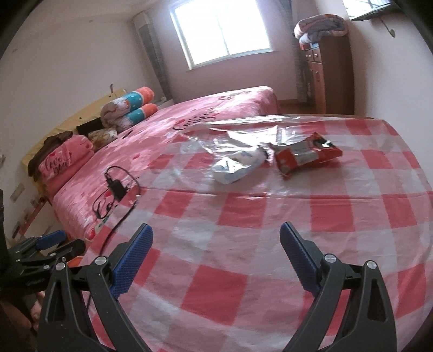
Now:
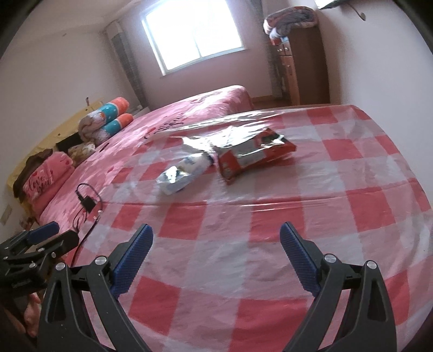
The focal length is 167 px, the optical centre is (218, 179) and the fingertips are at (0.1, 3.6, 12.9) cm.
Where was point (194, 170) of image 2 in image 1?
[252, 162]
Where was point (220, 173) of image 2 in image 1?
[278, 169]
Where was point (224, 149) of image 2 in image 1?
[281, 146]
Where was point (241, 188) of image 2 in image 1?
[298, 184]
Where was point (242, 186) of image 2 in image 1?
[299, 182]
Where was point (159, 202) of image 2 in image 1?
[214, 191]
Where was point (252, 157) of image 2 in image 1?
[308, 157]
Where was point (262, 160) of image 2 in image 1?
[315, 160]
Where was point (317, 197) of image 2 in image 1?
[361, 197]
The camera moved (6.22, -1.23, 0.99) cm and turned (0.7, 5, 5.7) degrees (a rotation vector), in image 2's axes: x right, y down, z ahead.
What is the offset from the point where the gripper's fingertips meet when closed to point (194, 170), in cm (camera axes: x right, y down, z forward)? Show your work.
Same point in image 1: (252, 162)
Lens distortion: small
Corrected for the turn = (252, 162) rotated by (-0.7, -5, -5.7) degrees = (235, 162)
Shift in x = 235 − 194 = 41 px
Pixels from centre = 235 − 218 = 17 px
Depth = (focal length × move right − pixels from centre × move ahead) ÷ shift = (167 × 6.22 − 17 × 0.99) ÷ 41 = (1038.74 − 16.83) ÷ 41 = 1021.91 ÷ 41 = 24.9 cm
Right of the camera = (x − centre x) × depth ÷ focal length = (194 − 218) × 24.9 ÷ 167 = -3.6 cm
Down from the camera = (y − centre y) × depth ÷ focal length = (170 − 179) × 24.9 ÷ 167 = -1.3 cm
Offset = (right, down, depth) − fingertips = (-3.6, -1.3, 24.9) − (0.1, 3.6, 12.9) = (-3.7, -4.9, 12.0) cm
Between the fingers? no
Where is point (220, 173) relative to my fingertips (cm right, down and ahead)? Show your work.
Same point in image 1: (278, 169)
Lens distortion: too large to triangulate
Depth by eye ≈ 23.0 cm
Right of the camera = (x − centre x) × depth ÷ focal length = (220 − 218) × 23.0 ÷ 167 = 0.3 cm
Down from the camera = (y − centre y) × depth ÷ focal length = (173 − 179) × 23.0 ÷ 167 = -0.8 cm
Offset = (right, down, depth) − fingertips = (0.3, -0.8, 23.0) − (0.1, 3.6, 12.9) = (0.2, -4.4, 10.1) cm
Between the fingers? no
